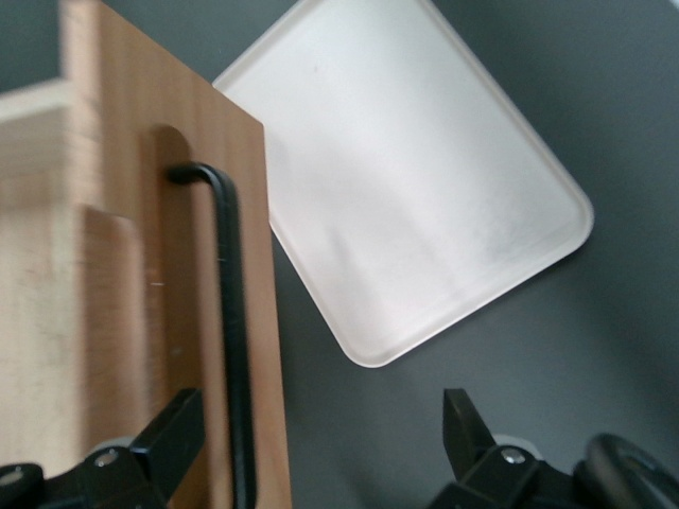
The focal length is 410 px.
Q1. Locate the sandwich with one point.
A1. I can't see the sandwich here.

